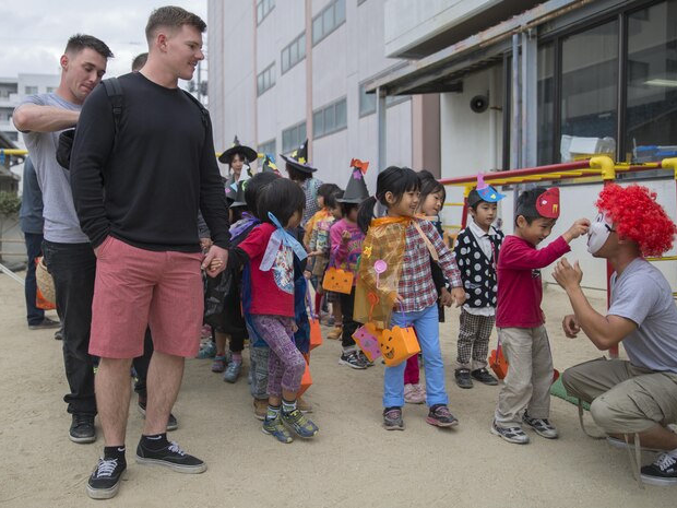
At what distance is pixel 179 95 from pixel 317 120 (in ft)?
59.1

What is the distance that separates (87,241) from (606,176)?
3.35 metres

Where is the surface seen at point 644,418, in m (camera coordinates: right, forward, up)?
(1.42, 2.91, -0.76)

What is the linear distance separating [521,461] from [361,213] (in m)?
2.01

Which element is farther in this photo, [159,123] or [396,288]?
[396,288]

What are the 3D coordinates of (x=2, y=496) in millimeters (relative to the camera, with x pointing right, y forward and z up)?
(-1507, 2855, -1088)

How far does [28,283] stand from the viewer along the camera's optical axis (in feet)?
22.7

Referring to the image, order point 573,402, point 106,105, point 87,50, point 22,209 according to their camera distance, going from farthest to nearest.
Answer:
point 22,209, point 573,402, point 87,50, point 106,105

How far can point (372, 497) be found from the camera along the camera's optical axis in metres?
2.88

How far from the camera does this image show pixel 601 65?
8112 mm

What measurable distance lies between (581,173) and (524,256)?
2.14 meters

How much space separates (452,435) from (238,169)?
13.1ft

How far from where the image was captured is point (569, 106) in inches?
341

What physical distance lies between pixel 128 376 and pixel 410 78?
8948 mm

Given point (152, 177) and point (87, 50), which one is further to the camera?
point (87, 50)

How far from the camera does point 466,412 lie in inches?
161

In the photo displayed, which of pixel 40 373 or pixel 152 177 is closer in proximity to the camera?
pixel 152 177

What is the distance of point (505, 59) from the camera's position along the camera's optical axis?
9042 millimetres

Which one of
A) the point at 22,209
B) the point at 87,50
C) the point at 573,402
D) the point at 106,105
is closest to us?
the point at 106,105

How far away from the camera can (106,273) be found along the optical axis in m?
2.87

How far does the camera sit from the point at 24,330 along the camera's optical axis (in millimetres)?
6830

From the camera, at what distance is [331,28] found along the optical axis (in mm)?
18893

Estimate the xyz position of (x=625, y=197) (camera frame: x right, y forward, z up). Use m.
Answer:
(1.40, 3.07, 0.28)
